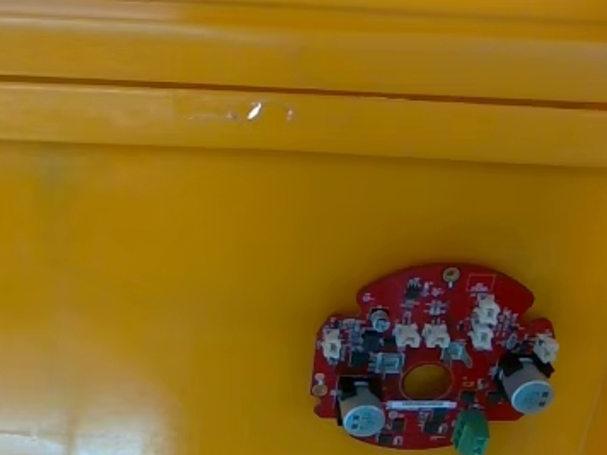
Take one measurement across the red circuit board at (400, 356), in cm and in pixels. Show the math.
Physical span: about 7.4 cm
Edges: (314, 356), (505, 356)
Span in the image = 505 - 314 = 191 px
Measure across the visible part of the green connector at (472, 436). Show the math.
Physical span: about 1.3 cm
Edges: (454, 436), (488, 436)
Span in the image = 488 - 454 = 34 px
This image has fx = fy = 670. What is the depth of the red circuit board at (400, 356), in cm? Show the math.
Depth = focal length * physical span / span in the image = 670 * 7.4 / 191 = 26.0 cm
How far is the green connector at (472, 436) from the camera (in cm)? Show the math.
Depth = focal length * physical span / span in the image = 670 * 1.3 / 34 = 25.6 cm
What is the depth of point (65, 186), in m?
0.245
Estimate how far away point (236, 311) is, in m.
0.262
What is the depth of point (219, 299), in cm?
26.0
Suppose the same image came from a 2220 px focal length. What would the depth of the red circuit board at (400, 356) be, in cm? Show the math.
Depth = focal length * physical span / span in the image = 2220 * 7.4 / 191 = 86.0 cm
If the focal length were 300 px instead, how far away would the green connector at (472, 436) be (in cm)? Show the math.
Depth = focal length * physical span / span in the image = 300 * 1.3 / 34 = 11.5 cm
